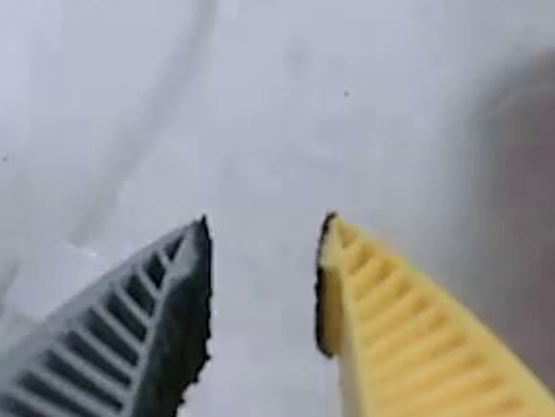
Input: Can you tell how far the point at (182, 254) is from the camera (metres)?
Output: About 0.121 m
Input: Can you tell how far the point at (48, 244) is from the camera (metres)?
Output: About 0.205 m
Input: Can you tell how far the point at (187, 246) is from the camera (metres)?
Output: About 0.124 m
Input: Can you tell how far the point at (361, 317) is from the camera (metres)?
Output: About 0.111 m
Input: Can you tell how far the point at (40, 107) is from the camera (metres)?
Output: About 0.215 m
